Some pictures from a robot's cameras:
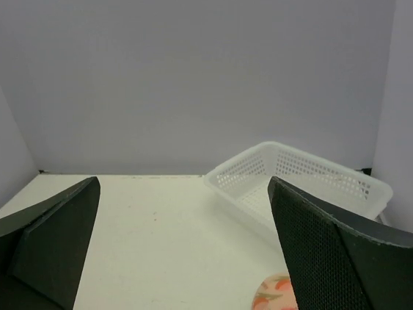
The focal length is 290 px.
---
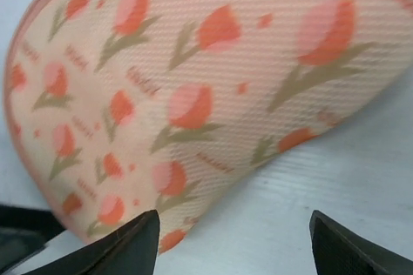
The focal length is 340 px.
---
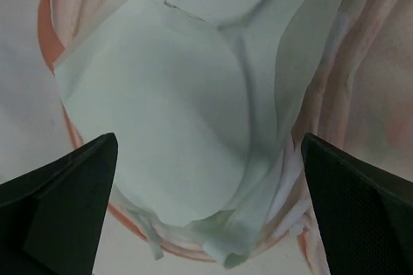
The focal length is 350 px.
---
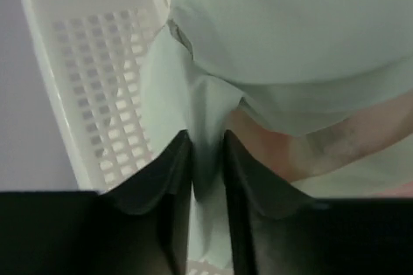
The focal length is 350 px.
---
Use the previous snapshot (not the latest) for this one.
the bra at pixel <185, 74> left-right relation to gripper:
Left
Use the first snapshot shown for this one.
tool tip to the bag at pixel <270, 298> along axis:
0.8 inches
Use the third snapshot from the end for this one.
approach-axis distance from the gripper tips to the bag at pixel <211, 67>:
2.7 inches
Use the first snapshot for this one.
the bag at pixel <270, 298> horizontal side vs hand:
Right
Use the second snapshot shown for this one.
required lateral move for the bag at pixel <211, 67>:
Left
